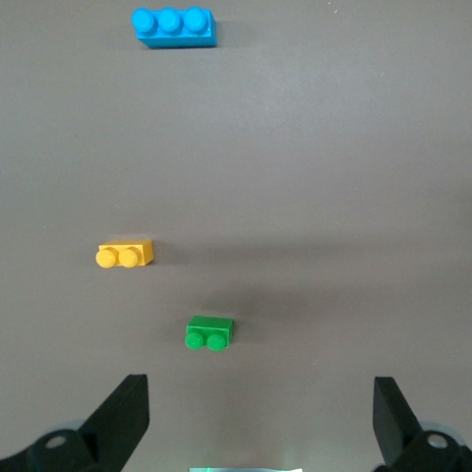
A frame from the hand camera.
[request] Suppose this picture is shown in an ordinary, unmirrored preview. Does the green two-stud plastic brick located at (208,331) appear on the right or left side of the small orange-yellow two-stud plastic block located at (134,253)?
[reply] right
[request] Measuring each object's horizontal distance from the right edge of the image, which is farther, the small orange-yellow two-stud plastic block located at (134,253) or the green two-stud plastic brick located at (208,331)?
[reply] the small orange-yellow two-stud plastic block
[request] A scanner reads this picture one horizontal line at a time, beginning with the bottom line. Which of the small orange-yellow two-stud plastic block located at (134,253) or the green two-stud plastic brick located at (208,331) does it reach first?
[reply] the green two-stud plastic brick
